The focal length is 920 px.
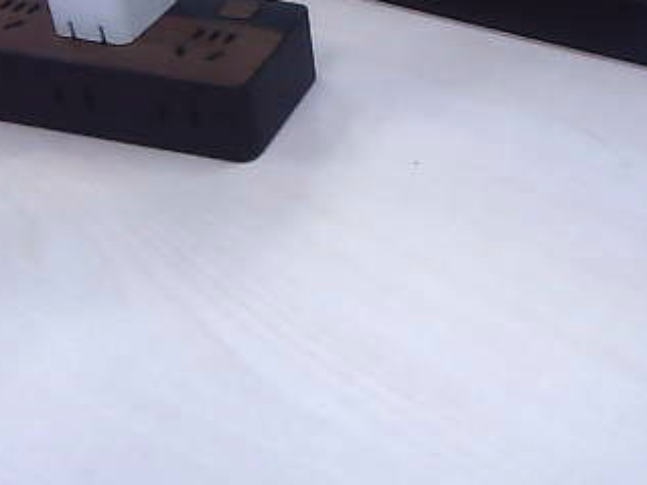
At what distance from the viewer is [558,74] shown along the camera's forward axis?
1.295 feet

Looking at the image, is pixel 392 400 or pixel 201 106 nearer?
pixel 392 400

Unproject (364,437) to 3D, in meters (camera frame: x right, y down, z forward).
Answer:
(0.011, 0.053, 0.253)

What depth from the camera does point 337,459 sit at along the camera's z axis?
247 mm

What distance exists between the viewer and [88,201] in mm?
346

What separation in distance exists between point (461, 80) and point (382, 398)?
0.183 metres

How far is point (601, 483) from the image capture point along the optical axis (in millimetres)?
234

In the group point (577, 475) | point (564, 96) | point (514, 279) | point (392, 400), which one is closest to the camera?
point (577, 475)

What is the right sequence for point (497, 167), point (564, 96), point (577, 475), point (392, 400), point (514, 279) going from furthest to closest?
point (564, 96), point (497, 167), point (514, 279), point (392, 400), point (577, 475)

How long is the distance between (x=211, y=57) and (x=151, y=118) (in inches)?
1.32

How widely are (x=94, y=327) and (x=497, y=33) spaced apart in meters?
0.237

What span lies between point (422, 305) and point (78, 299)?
110 mm

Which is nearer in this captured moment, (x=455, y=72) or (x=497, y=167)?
(x=497, y=167)

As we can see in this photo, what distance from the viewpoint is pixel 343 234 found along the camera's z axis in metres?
0.321

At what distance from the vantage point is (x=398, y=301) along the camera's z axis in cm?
29.3

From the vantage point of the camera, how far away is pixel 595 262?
0.982 ft

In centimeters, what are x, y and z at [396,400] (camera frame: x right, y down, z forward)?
(2.1, 4.5, 26.1)

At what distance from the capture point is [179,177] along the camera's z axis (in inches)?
13.92

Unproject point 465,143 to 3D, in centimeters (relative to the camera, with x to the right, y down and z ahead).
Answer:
(5.6, -3.9, 35.9)

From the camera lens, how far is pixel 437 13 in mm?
442

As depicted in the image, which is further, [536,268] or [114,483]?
[536,268]

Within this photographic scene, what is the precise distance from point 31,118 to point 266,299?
0.150 metres

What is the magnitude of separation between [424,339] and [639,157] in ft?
0.419
